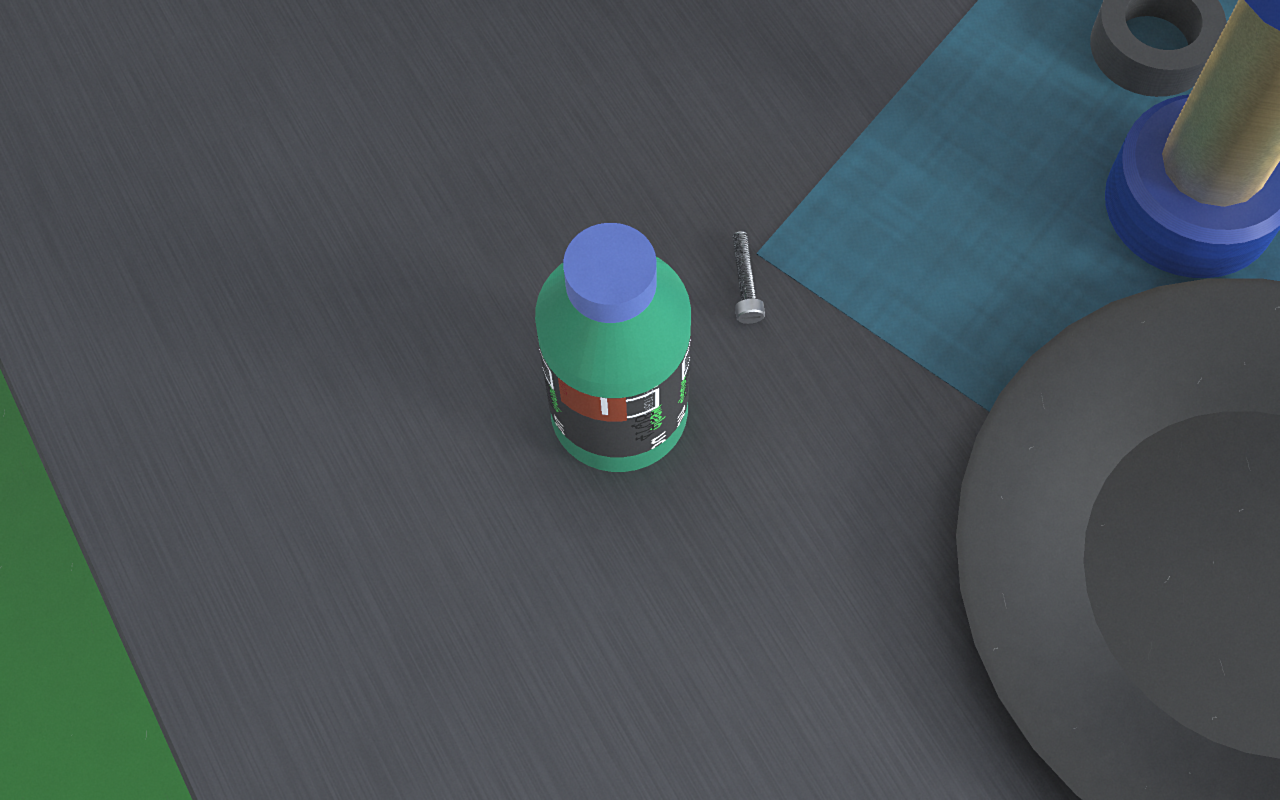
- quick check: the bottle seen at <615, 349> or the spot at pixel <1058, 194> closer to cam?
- The bottle seen at <615, 349>
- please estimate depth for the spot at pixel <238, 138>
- About 26.4 inches
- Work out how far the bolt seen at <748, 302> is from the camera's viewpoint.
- About 24.5 inches
